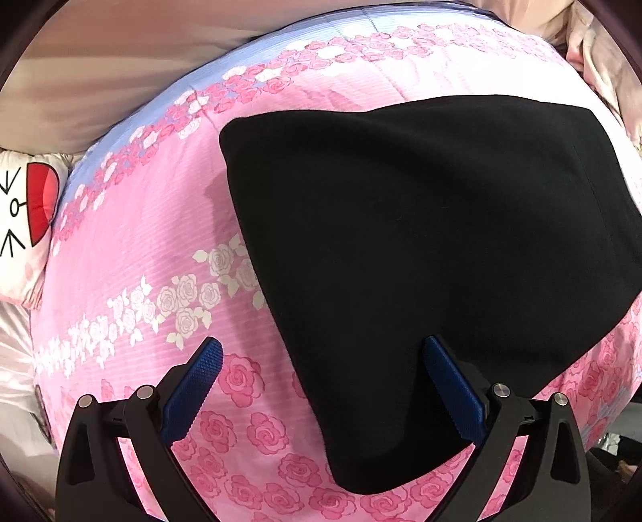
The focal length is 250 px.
Camera-to-pink rose-print bed cover at x=160, y=249 range? In cm, please. Use a full sentence. The pink rose-print bed cover at x=160, y=249 is at a depth of 19.7 centimeters.
Find the real distance, not the image one, between the pink rose-print bed cover at x=160, y=249 and the surface at x=341, y=221. In cm, please. Use a full sentence. The distance separating the pink rose-print bed cover at x=160, y=249 and the surface at x=341, y=221 is roughly 17.3 centimeters.
i need the depth for the surface at x=228, y=264
In cm, please. Use a full sentence. In camera coordinates, the surface at x=228, y=264 has a depth of 17.7 centimeters.
Say whether the black pants at x=421, y=249 sits closer to the lens than the surface at x=289, y=375 does. Yes or no? yes
Looking at this photo, what's the depth of the surface at x=329, y=248? In cm, please. Use a full sentence. Measured from the camera, the surface at x=329, y=248 is 13.2 centimeters away.
The surface at x=454, y=311 or the surface at x=371, y=140, which one's closer? Use a full sentence. In the depth comparison of the surface at x=371, y=140 and the surface at x=454, y=311, the closer one is the surface at x=454, y=311.
Does the surface at x=341, y=221 lie beyond 6 centimeters of the camera? Yes or no? yes
Can you tell how far the surface at x=468, y=194 is from the camera? In cm, please. Use a full sentence. The surface at x=468, y=194 sits 12.6 centimeters from the camera.
